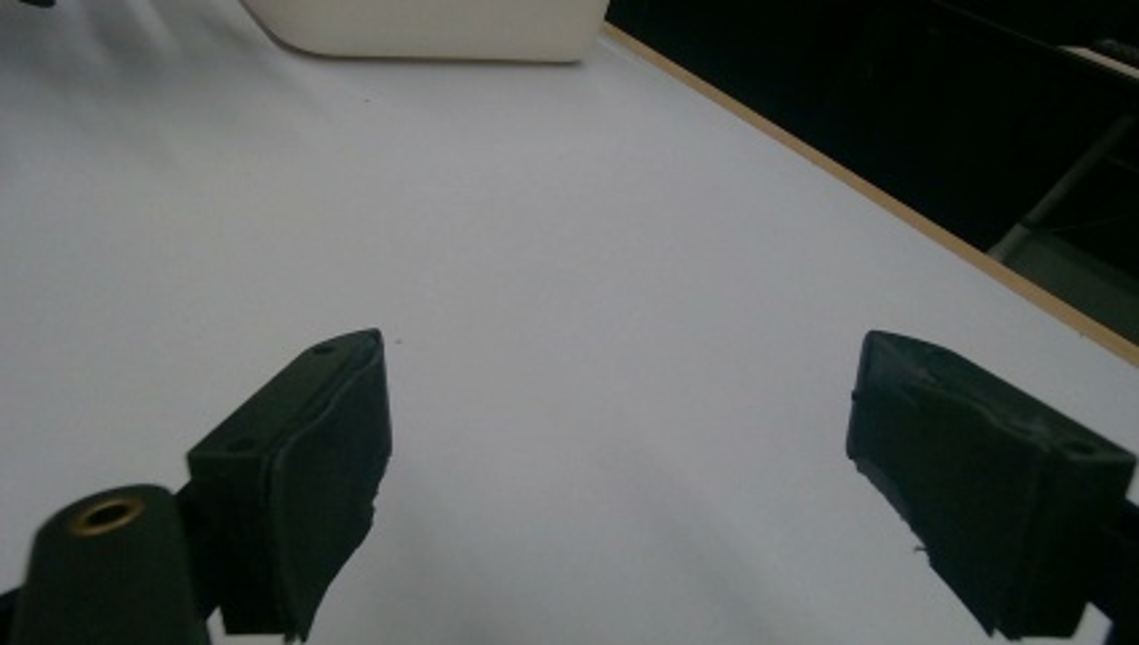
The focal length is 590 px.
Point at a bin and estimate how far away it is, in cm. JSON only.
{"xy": [431, 28], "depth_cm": 36.4}
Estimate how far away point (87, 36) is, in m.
0.290
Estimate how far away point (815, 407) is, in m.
0.232
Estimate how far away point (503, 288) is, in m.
0.233
